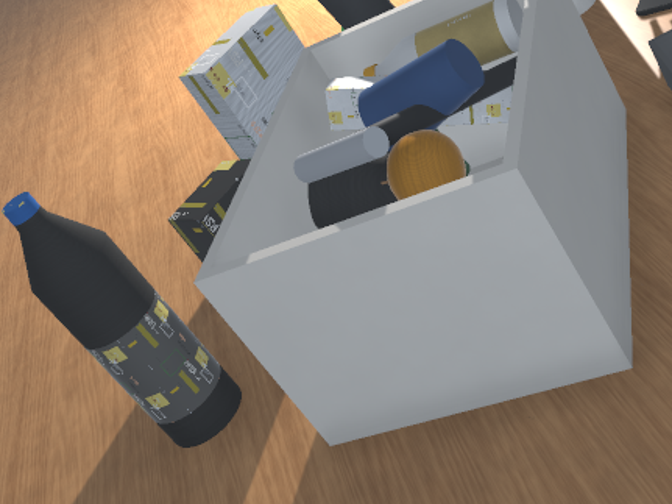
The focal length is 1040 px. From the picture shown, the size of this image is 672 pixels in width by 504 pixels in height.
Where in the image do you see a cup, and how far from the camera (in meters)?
(424,85), 0.941 meters

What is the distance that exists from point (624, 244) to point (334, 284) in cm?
28.7

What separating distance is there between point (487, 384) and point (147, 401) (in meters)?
0.372

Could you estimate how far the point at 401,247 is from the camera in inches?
31.98

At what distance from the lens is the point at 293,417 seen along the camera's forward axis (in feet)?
3.459

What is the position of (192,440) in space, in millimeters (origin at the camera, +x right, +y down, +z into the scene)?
(-148, 195, 1107)

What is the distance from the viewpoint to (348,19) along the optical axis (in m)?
1.271

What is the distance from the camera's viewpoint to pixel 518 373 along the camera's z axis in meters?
0.877

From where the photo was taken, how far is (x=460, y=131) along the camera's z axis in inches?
46.96

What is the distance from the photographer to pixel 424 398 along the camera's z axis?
920mm

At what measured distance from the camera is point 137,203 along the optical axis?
172.4 centimetres

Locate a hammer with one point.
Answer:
(396,130)

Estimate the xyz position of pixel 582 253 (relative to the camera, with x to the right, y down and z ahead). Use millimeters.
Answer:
(197, 2, 819)

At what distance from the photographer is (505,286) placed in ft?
2.678
